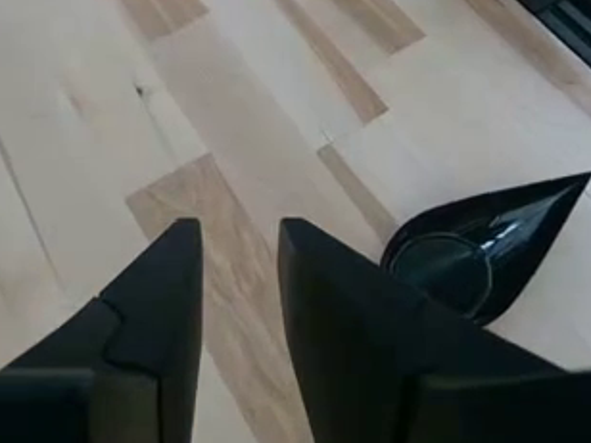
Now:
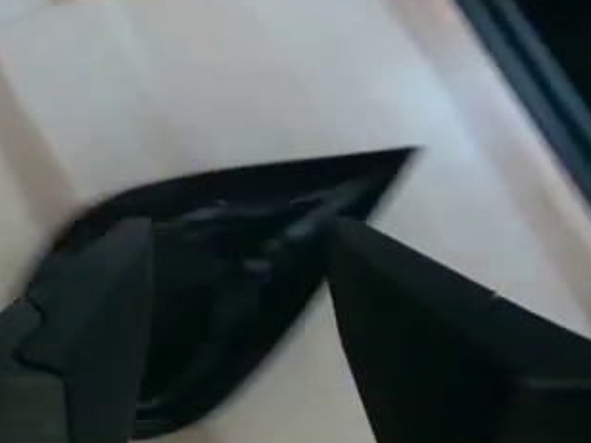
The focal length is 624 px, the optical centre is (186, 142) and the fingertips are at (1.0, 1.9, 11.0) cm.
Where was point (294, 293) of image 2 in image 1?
[529, 256]
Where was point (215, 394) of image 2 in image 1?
[495, 310]
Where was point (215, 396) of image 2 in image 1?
[497, 312]
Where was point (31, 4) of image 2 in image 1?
[352, 126]
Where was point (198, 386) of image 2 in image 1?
[484, 307]
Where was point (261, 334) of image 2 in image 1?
[515, 278]
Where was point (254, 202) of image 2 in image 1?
[495, 211]
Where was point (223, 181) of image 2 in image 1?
[475, 202]
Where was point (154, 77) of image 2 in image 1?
[425, 156]
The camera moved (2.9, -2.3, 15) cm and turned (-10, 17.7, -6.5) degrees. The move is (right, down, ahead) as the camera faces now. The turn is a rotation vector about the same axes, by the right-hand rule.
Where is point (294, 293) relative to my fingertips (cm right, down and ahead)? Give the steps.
Same point in image 1: (529, 256)
Lens distortion: small
Without the rotation = (529, 256) rotated by (10, -17.7, 6.5) degrees = (297, 162)
Disparity in y = 162 − 293 = -131 px
Pixels from centre = 162 − 142 = 20 px
Depth = (focal length × move down − pixels from centre × move ahead) / disparity = (624 × (-2.3) − 20 × 15) / (-131) = (-1435.2 − 300) / (-131) = -1735.2 / (-131) = 13.2 cm
Right of the camera = (x − centre x) × depth / focal length = (294 − 186) × 13.2 / 624 = 2.3 cm
Down from the camera = (y − centre y) × depth / focal length = (293 − 142) × 13.2 / 624 = 3.2 cm
Offset = (right, down, depth) − fingertips = (2.3, 3.2, 13.2) − (1.0, 1.9, 11.0) = (1.3, 1.3, 2.2) cm
Between the fingers? no
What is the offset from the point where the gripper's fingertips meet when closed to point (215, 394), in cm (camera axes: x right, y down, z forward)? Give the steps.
Same point in image 1: (495, 310)
Lens distortion: small
Without the rotation = (495, 310) rotated by (10, -17.7, 6.5) degrees = (263, 207)
Disparity in y = 207 − 394 = -187 px
Pixels from centre = 207 − 142 = 65 px
Depth = (focal length × move down − pixels from centre × move ahead) / disparity = (624 × (-2.3) − 65 × 15) / (-187) = (-1435.2 − 975) / (-187) = -2410.2 / (-187) = 12.9 cm
Right of the camera = (x − centre x) × depth / focal length = (215 − 186) × 12.9 / 624 = 0.6 cm
Down from the camera = (y − centre y) × depth / focal length = (394 − 142) × 12.9 / 624 = 5.2 cm
Offset = (right, down, depth) − fingertips = (0.6, 5.2, 12.9) − (1.0, 1.9, 11.0) = (-0.4, 3.3, 1.9) cm
Between the fingers? no
